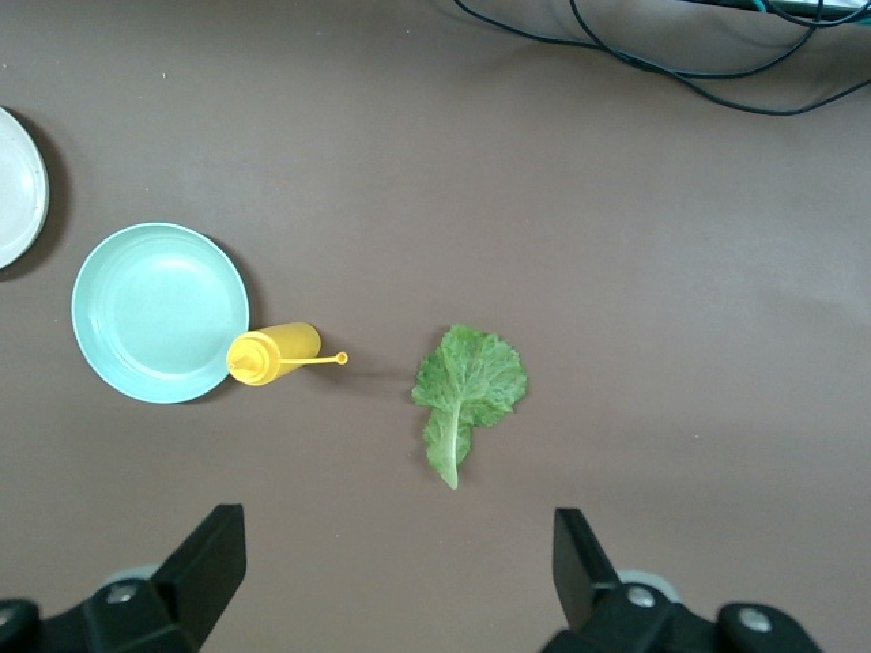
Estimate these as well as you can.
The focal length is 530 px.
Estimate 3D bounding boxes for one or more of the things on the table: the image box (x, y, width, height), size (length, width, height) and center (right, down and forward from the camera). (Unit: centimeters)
- yellow squeeze bottle: [226, 322, 122, 64], [7.6, 4.6, 15.5], [-13.6, 2.0, 52.0] cm
- green lettuce leaf: [411, 325, 116, 165], [15.4, 10.7, 3.4], [2.7, 7.8, 57.9] cm

